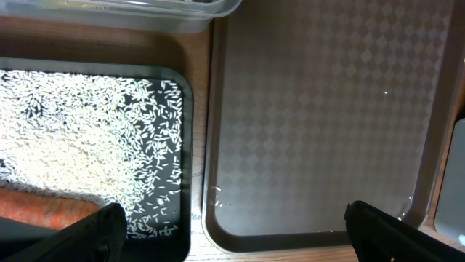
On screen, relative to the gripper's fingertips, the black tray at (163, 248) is lower.
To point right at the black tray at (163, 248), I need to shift 3 inches to the left and 6 inches down.
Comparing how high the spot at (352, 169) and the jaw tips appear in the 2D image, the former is higher.
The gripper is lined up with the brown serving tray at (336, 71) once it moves 5 inches to the right and 1 inch up.
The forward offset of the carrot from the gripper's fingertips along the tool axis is 3 inches.
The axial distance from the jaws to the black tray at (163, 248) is 4 inches.
